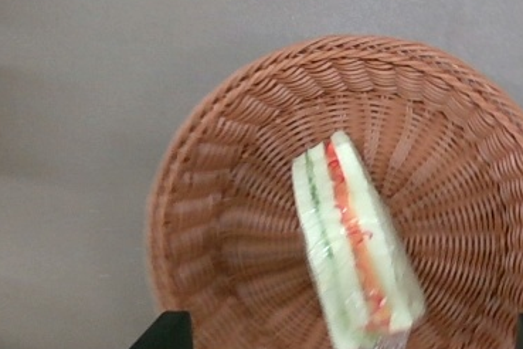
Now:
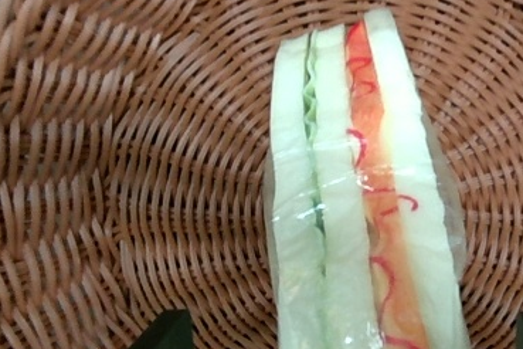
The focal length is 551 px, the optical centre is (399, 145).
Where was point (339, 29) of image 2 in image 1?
[321, 146]
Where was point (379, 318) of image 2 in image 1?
[362, 290]
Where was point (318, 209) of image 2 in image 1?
[328, 248]
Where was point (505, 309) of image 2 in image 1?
[455, 269]
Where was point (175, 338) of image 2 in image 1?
on the gripper
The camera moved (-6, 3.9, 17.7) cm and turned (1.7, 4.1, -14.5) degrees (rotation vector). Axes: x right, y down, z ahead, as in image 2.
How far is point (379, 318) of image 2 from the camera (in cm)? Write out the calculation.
Match in image 1: (362, 290)
Lens distortion: small
With the camera's turn undone = (362, 290) rotated by (-1.7, -4.1, 14.5) degrees = (284, 290)
Parallax in x = 284 − 379 = -95 px
Pixels from centre = 284 − 399 = -115 px
Depth = (focal length × move right − pixels from centre × move ahead) / parallax = (551 × (-6) − (-115) × 17.7) / (-95) = (-3306 − (-2035.5)) / (-95) = -1270.5 / (-95) = 13.4 cm
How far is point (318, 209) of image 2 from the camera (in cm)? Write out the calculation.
Match in image 1: (328, 248)
Lens distortion: small
With the camera's turn undone = (328, 248) rotated by (-1.7, -4.1, 14.5) degrees = (261, 240)
Parallax in x = 261 − 318 = -57 px
Pixels from centre = 261 − 399 = -138 px
Depth = (focal length × move right − pixels from centre × move ahead) / parallax = (551 × (-6) − (-138) × 17.7) / (-57) = (-3306 − (-2442.6)) / (-57) = -863.4 / (-57) = 15.1 cm
